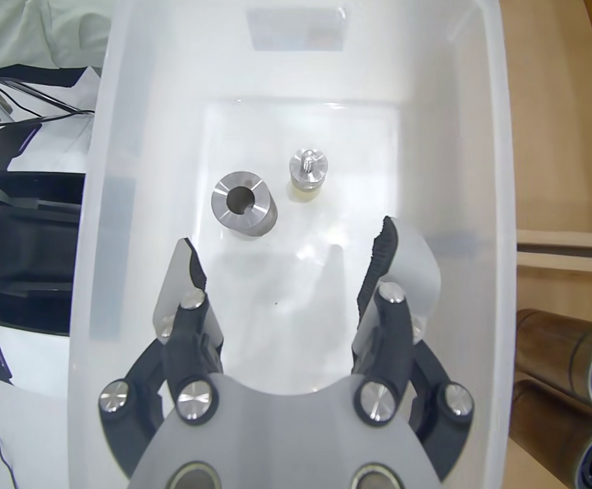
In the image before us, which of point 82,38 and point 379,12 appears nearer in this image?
point 379,12

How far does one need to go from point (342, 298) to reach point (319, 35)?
184 millimetres

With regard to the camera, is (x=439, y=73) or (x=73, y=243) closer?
(x=439, y=73)

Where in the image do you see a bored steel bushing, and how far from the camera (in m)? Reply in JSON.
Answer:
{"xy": [243, 204], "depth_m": 0.162}

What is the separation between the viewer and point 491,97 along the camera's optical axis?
0.342 feet

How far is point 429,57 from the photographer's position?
0.477 feet

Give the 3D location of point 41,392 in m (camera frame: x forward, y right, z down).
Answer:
(0.457, -0.508, 0.296)

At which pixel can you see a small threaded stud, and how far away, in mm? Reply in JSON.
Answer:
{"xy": [308, 171], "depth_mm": 153}

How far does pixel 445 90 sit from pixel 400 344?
5.89 inches

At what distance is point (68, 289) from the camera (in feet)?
1.588

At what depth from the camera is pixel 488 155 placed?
106mm

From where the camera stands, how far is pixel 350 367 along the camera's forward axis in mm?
198

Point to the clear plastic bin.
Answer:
[487,127]

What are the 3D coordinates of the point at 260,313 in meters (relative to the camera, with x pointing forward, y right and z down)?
(0.202, -0.029, 0.056)

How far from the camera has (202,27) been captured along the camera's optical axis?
0.138 meters

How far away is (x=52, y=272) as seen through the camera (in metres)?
0.472

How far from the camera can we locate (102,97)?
0.119 m

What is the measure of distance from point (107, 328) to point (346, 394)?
143 mm

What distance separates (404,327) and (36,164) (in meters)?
0.676

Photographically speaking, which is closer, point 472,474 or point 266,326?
point 472,474
